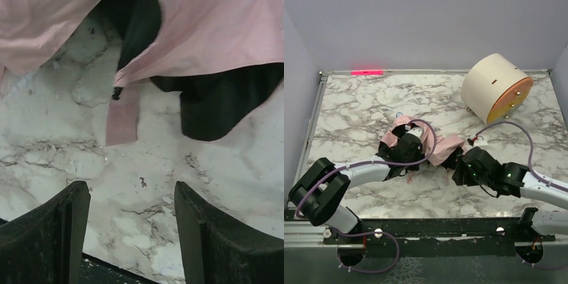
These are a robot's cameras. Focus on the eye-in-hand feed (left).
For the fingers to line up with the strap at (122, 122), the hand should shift 1.0 centimeters to the left.
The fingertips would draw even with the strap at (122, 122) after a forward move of 9.4 centimeters.
